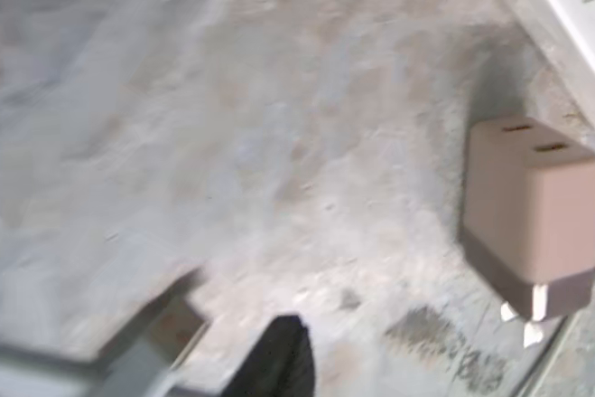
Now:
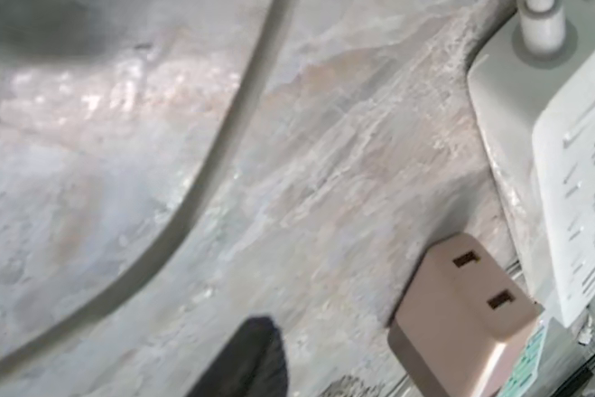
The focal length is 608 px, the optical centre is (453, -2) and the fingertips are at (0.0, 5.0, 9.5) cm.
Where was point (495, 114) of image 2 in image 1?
out of view
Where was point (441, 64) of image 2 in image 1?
out of view
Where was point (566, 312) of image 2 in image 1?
out of view
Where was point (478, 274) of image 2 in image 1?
[528, 135]
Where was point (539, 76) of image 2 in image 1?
out of view
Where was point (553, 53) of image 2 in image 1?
out of view
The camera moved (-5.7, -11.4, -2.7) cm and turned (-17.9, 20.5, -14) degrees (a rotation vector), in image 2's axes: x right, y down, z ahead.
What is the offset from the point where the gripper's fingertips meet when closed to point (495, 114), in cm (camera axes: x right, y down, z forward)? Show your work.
In image 1: out of view, so can't triangulate
Depth by eye ≈ 16.7 cm
Right of the camera ≈ 1.1 cm
Down from the camera ≈ 3.0 cm
From the fingertips = (right, down, depth) − fingertips = (1.1, 3.0, 16.7) − (0.0, 5.0, 9.5) = (1.1, -2.0, 7.2) cm
Would closing now pinch that exact spot? no
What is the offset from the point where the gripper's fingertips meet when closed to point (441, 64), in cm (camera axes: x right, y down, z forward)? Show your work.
In image 1: out of view, so can't triangulate
Depth by eye ≈ 16.1 cm
Right of the camera = (x − centre x) × depth ÷ focal length = (441 − 453) × 16.1 ÷ 608 = -0.3 cm
Down from the camera = (y − centre y) × depth ÷ focal length = (64 − (-2)) × 16.1 ÷ 608 = 1.7 cm
From the fingertips = (right, down, depth) − fingertips = (-0.3, 1.7, 16.1) − (0.0, 5.0, 9.5) = (-0.3, -3.3, 6.6) cm
Would closing now pinch that exact spot? no
